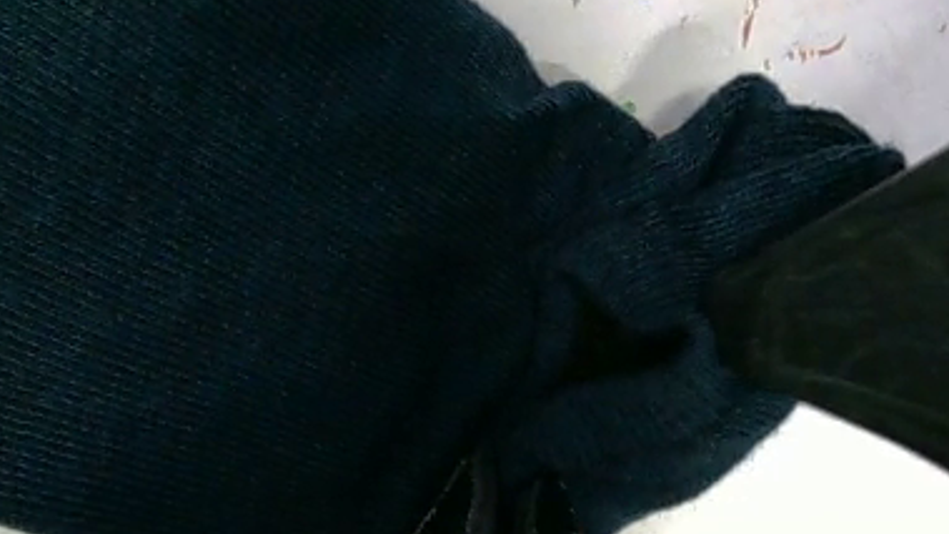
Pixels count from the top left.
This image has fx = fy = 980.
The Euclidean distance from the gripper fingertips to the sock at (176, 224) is 0.062 m.
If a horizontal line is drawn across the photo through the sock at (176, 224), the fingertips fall below it.
